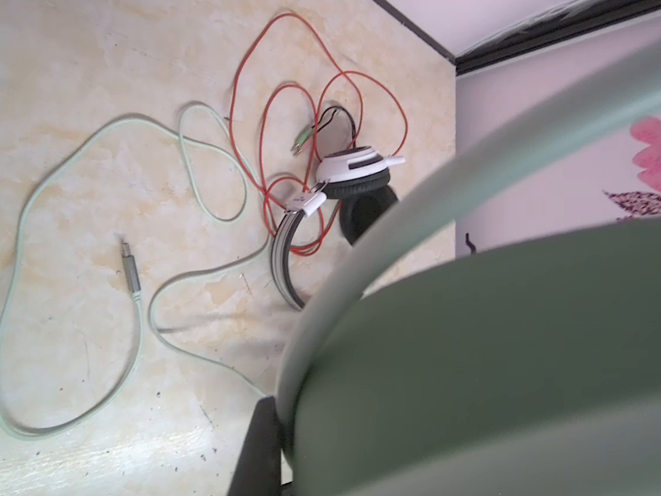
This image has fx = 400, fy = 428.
(1) Quick one: depth of the spot at (x=269, y=276)?
A: 50.9 cm
B: 30.3 cm
C: 143.8 cm
D: 85.6 cm
Solution: A
(2) Quick one: depth of the spot at (x=632, y=224)?
A: 7.4 cm
B: 11.1 cm
C: 3.3 cm
D: 4.9 cm
Solution: A
(3) For this image, determine the depth of the spot at (x=191, y=5).
A: 41.9 cm
B: 20.3 cm
Solution: A
(4) Are the camera and the spot at (x=222, y=171) more than 90 cm apart?
A: No
B: Yes
Solution: A
(5) Which is closer: the spot at (x=360, y=250), the spot at (x=585, y=189)?
A: the spot at (x=360, y=250)
B: the spot at (x=585, y=189)
Solution: A
(6) depth of the spot at (x=286, y=159)
A: 178.8 cm
B: 28.7 cm
C: 52.8 cm
D: 97.1 cm
Solution: C
